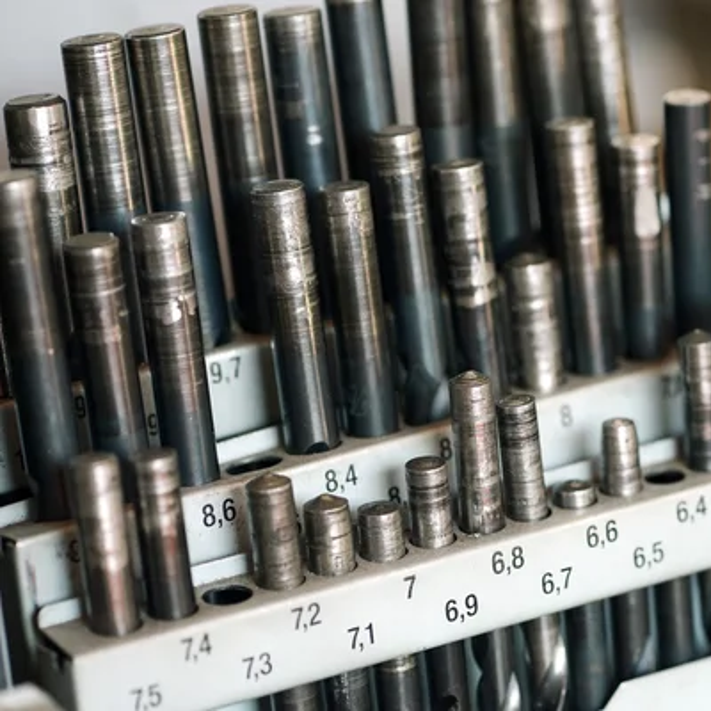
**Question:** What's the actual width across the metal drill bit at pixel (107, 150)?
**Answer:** 0.9 cm.

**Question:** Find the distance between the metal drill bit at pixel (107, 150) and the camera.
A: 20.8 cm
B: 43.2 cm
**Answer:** B

